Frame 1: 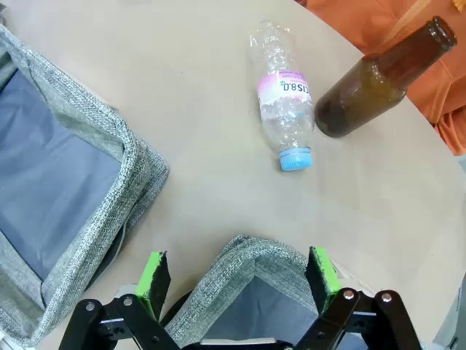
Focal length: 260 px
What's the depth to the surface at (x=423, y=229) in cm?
30.3 centimeters
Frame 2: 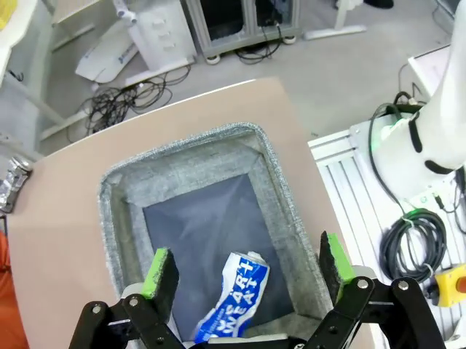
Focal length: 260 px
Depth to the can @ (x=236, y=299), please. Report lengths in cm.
27.9 centimeters
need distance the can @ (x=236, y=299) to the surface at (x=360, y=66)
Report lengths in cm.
161.2 centimeters
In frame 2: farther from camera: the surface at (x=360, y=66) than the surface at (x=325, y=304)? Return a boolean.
true
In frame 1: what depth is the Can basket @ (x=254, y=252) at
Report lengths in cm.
18.0 centimeters
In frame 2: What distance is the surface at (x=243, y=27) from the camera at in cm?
133.7 centimeters
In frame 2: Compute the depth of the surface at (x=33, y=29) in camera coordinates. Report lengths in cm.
152.9 centimeters
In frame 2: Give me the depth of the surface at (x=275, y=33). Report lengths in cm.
139.5 centimeters
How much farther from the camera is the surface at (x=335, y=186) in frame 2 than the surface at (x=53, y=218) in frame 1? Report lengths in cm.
26.6 centimeters
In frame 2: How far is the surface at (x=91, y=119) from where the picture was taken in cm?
148.6 centimeters
